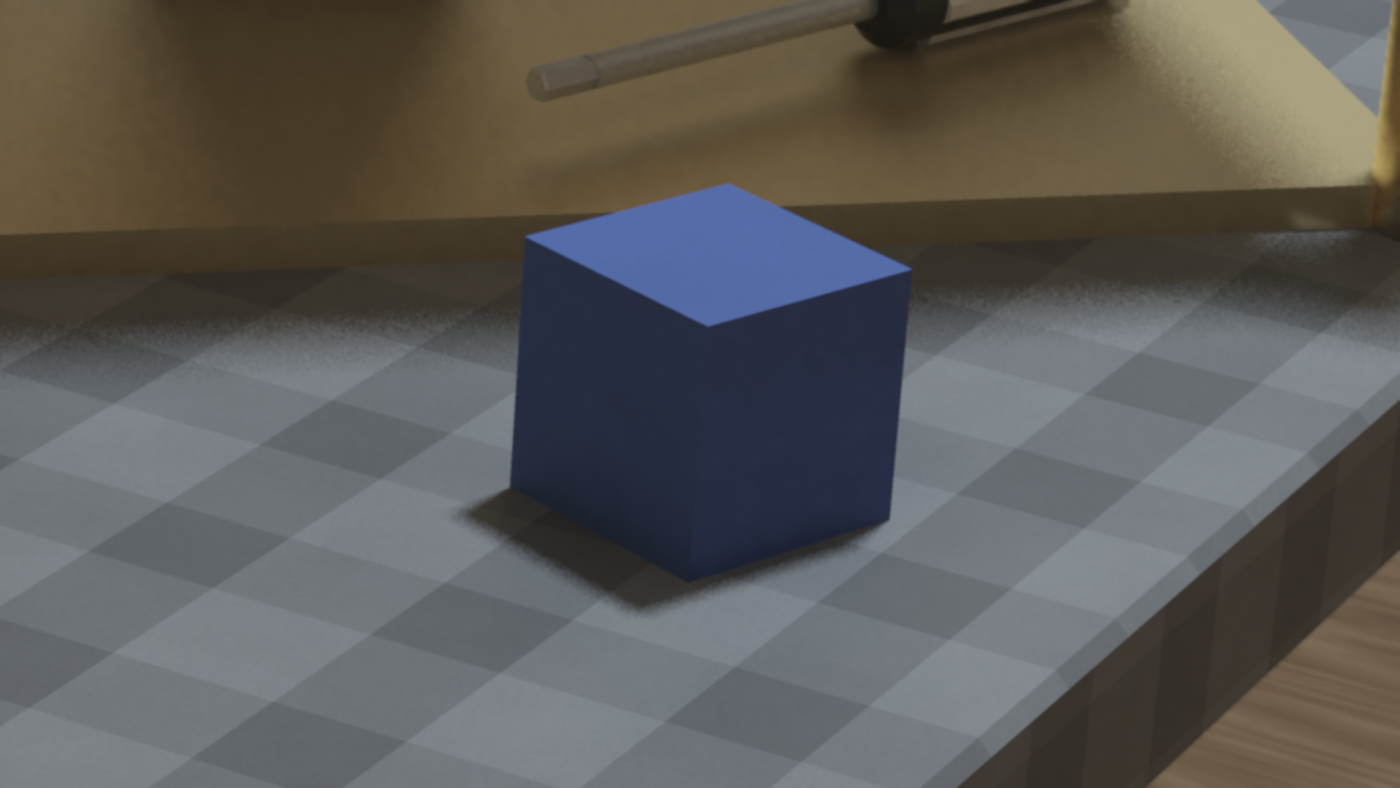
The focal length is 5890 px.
Depth estimate for the cube at (709, 380), please. I need it in cm.
Answer: Around 72 cm
So how far away from us is pixel (600, 114) in this picture, in cm?
Answer: Around 87 cm
How much distance separates the camera from pixel (1072, 531), in cm?
Answer: Around 76 cm
